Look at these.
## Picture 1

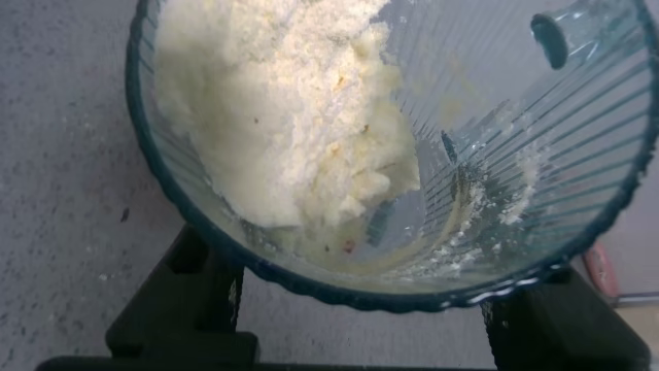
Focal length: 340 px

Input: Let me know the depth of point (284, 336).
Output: About 31.2 cm.
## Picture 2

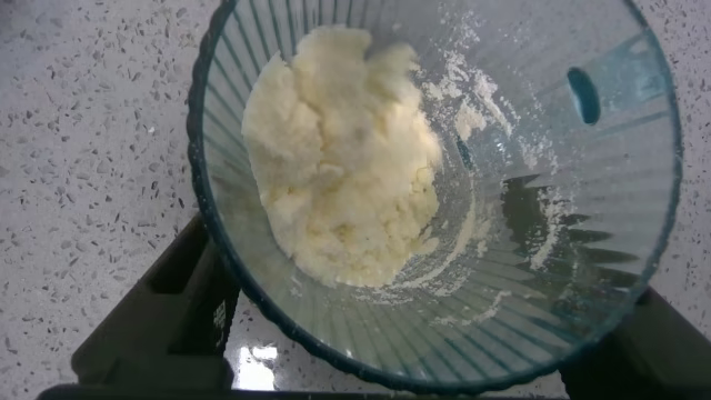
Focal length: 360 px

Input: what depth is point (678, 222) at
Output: About 18.9 cm.
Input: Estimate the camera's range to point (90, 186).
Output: About 15.0 cm.
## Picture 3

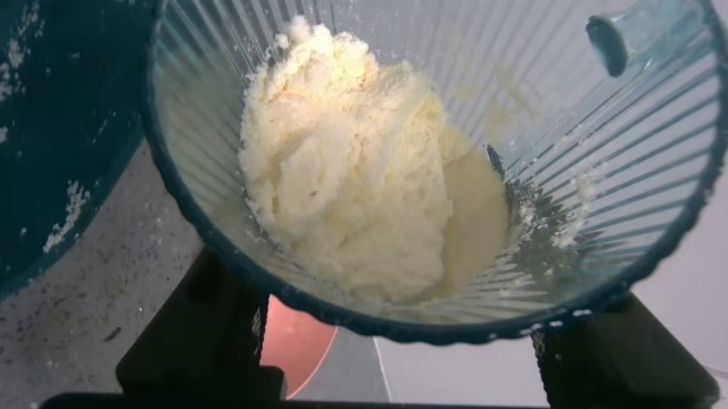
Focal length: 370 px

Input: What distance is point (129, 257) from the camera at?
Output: About 23.5 cm.
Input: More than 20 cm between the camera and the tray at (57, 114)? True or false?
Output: False.
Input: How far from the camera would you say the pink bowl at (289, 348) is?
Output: About 33.1 cm.
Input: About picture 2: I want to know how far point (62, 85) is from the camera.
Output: About 15.2 cm.
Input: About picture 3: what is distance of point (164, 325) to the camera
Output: About 7.3 cm.
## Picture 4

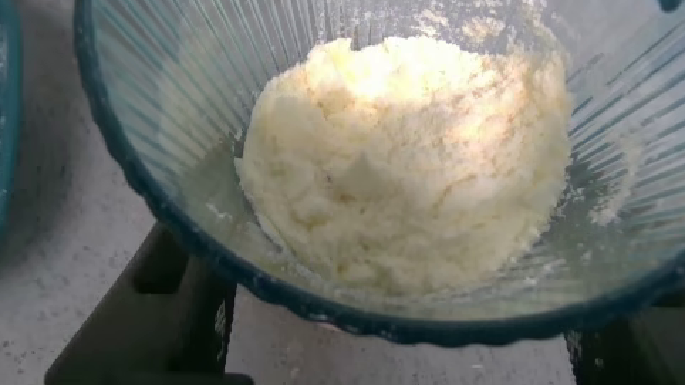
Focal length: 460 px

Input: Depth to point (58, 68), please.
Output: About 31.6 cm.
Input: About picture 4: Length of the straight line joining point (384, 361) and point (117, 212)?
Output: About 20.8 cm.
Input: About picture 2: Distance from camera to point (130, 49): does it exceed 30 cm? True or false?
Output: False.
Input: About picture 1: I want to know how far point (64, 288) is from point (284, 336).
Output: About 17.9 cm.
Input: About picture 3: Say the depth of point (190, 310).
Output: About 7.6 cm.
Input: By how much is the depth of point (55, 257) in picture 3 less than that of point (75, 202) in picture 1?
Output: 11.1 cm.
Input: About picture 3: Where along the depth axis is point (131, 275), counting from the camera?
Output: About 23.8 cm.
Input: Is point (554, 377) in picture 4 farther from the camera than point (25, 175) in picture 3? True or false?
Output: True.
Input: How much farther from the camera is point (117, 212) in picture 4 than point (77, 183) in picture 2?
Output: 15.0 cm.
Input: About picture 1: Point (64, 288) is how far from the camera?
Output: About 22.0 cm.
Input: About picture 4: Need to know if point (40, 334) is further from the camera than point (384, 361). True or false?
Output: False.
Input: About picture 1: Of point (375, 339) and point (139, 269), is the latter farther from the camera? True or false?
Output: False.
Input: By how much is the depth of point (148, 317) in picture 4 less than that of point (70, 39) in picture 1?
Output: 19.5 cm.
